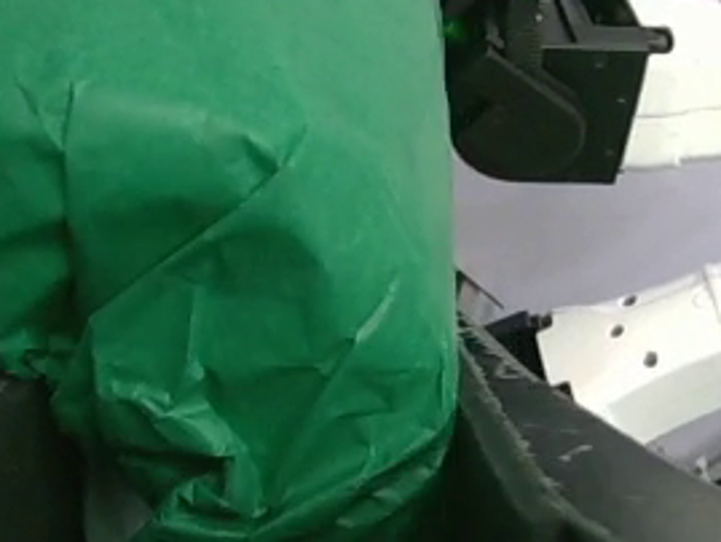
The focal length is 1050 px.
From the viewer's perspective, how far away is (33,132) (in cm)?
9.1

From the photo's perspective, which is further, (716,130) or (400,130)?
(716,130)

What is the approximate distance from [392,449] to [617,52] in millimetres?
272

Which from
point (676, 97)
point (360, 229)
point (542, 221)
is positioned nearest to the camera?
point (360, 229)

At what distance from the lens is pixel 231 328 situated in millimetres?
98

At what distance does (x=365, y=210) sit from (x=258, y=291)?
1.2 cm

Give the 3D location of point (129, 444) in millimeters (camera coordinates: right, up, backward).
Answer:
(-22, -17, -102)

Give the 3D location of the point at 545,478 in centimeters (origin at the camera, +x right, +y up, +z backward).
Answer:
(1.4, -1.6, -8.4)

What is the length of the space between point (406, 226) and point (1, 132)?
0.039 meters

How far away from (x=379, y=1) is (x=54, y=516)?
0.068 meters

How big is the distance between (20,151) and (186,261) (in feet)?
0.058

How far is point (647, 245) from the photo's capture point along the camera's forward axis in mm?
788

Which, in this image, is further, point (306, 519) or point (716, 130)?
point (716, 130)

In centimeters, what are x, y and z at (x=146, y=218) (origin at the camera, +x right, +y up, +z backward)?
(-1.9, 0.5, -9.3)

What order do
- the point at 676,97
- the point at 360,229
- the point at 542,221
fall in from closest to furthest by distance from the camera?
the point at 360,229
the point at 676,97
the point at 542,221

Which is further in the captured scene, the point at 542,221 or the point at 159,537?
the point at 542,221

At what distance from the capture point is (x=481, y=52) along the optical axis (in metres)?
0.334

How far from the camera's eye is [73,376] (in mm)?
101

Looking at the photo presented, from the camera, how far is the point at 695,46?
362mm

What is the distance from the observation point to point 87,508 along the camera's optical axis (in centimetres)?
12.2

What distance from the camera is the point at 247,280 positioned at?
0.314 ft

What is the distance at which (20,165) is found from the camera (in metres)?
0.092
